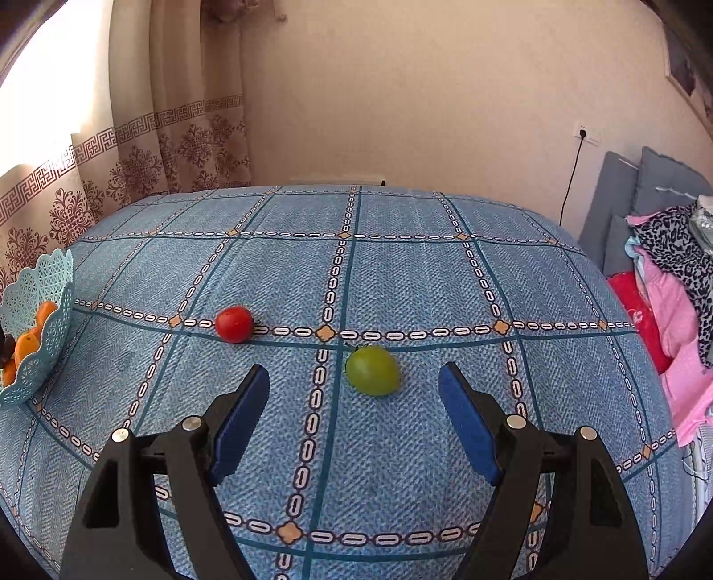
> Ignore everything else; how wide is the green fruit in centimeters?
3.0
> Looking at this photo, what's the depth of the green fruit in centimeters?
14.5
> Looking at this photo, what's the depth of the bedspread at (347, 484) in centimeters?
11.6
